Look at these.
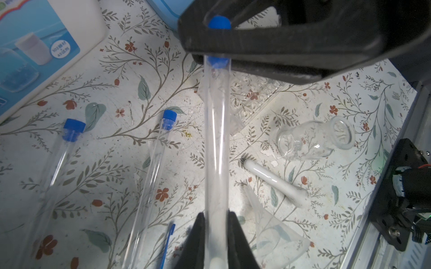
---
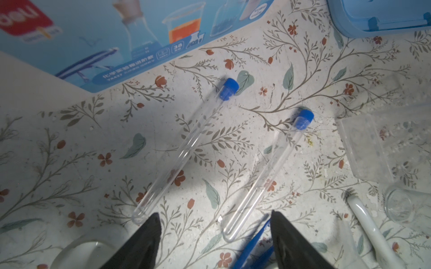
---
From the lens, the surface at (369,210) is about 19.8 centimetres away.
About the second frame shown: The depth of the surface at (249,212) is 15.4 centimetres.
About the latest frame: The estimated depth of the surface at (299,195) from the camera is 18.0 centimetres.
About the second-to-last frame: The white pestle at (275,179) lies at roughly 19.6 centimetres from the camera.
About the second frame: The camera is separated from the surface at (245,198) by 16.5 centimetres.
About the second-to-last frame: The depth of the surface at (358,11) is 5.3 centimetres.
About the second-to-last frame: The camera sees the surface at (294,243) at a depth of 19.9 centimetres.
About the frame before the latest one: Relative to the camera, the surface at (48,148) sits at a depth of 15.3 centimetres.
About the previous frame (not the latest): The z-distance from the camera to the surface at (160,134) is 18.3 centimetres.
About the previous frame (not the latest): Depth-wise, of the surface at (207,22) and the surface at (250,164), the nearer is the surface at (207,22).
